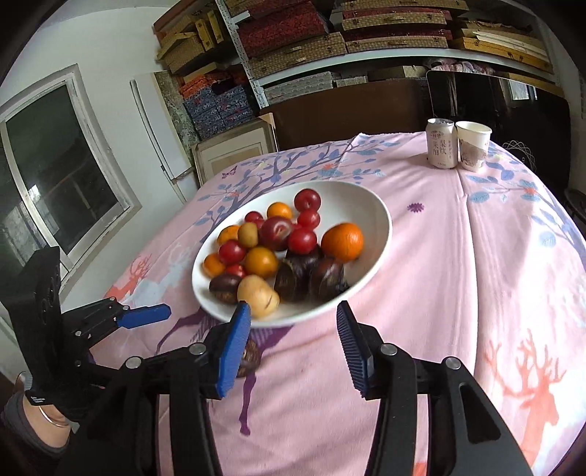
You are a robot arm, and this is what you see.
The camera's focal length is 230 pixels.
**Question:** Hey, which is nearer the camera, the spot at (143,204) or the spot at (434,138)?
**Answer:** The spot at (434,138).

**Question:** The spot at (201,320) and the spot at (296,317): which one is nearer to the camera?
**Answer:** The spot at (296,317).

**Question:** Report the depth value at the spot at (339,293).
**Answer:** 19.1cm.

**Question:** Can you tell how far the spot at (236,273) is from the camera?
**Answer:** 24.2cm.

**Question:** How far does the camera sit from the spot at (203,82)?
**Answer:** 115.0cm.

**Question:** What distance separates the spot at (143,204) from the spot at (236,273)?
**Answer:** 131.8cm.

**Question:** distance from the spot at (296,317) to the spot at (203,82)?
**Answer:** 168.2cm.

